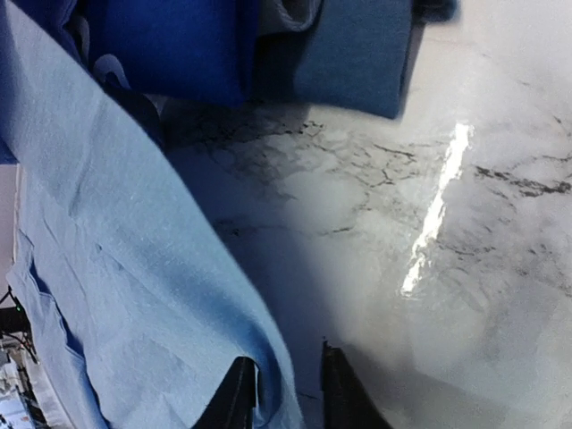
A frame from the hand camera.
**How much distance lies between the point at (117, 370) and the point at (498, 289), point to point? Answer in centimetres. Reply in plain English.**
Just about 22.4cm.

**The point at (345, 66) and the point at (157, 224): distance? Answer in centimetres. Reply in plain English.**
It comes to 8.5cm.

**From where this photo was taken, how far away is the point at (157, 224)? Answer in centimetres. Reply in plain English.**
About 10.9cm.

